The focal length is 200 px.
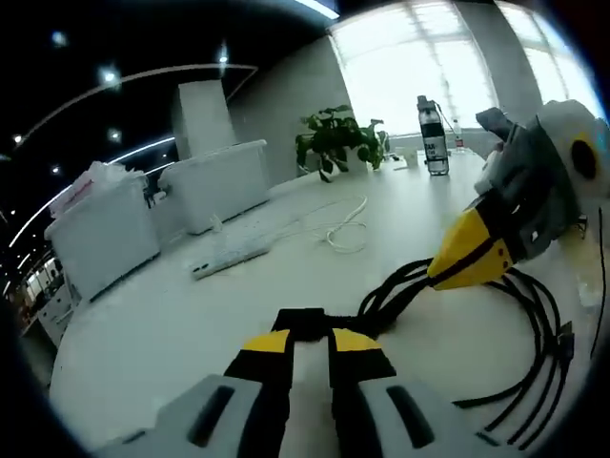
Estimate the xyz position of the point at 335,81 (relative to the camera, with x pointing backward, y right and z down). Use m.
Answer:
(-2.055, 0.294, -1.946)

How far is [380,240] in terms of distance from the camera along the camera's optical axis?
25.8 centimetres

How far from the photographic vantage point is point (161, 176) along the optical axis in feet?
1.64

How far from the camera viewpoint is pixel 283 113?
109.20 inches

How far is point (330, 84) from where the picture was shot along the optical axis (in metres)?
2.11

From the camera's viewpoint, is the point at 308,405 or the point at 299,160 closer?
the point at 308,405

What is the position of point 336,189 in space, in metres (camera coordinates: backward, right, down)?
(-0.640, 0.080, -0.139)

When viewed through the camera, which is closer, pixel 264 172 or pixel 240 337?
pixel 240 337

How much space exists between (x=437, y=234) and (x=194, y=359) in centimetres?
31.2

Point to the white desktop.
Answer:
(143, 334)

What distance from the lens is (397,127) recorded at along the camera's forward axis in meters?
1.94

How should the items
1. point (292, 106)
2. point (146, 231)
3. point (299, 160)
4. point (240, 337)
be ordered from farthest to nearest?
point (292, 106), point (299, 160), point (146, 231), point (240, 337)

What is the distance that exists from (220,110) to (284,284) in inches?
123.34

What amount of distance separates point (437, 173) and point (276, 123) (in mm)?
3096

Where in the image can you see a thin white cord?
(343, 229)

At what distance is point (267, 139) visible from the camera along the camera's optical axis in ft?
10.62

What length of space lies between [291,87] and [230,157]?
2.70m

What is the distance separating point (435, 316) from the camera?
0.12 meters

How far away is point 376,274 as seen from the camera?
197 mm
